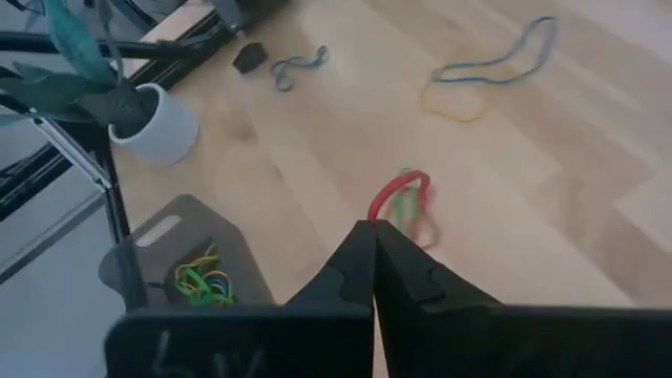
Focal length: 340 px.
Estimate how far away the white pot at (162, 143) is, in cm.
46.6
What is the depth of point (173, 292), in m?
0.41
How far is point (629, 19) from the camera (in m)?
0.35
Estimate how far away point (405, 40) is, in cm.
44.2
